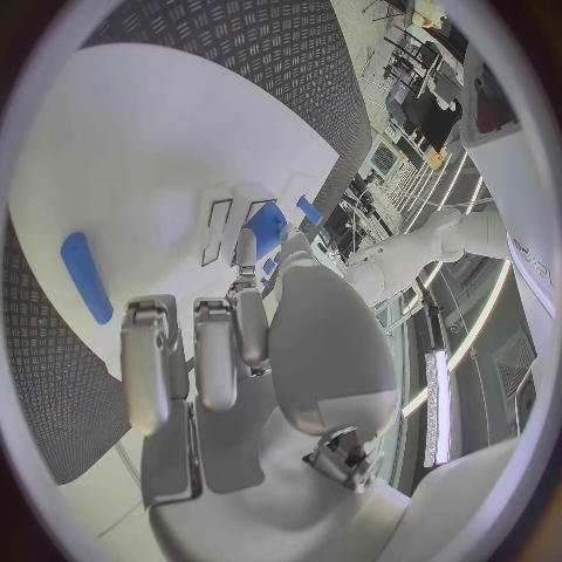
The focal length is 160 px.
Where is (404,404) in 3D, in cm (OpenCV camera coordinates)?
(155.8, 120.2, 130.8)

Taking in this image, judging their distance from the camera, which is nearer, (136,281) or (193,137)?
(193,137)

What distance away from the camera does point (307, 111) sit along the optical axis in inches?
4.70

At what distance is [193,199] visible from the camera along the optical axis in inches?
3.68

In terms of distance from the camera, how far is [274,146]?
0.121 meters

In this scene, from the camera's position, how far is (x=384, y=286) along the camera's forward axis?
0.292 m

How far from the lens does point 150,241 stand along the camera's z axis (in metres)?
0.083

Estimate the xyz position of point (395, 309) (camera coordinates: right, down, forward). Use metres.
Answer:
(1.755, 0.343, 1.921)

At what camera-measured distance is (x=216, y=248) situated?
0.446 feet

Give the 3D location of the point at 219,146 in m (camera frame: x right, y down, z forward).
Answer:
(-0.036, -0.068, 0.083)

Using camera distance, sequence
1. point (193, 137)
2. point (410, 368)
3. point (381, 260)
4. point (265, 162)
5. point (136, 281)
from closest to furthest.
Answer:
point (193, 137)
point (136, 281)
point (265, 162)
point (381, 260)
point (410, 368)

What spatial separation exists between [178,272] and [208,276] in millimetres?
49

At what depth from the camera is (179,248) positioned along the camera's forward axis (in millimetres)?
109

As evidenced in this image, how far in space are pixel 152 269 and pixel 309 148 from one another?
194mm

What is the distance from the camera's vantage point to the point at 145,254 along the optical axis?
8.4cm

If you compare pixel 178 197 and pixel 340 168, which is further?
pixel 340 168

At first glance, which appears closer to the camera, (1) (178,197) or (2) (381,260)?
(1) (178,197)

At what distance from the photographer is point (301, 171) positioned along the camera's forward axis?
18.8 cm

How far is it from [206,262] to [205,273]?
0.028m

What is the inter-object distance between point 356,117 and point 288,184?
188 mm

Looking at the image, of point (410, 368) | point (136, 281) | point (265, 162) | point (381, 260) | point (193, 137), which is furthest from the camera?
point (410, 368)

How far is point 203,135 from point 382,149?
9.373 ft

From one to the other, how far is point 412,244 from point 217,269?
1.362 feet
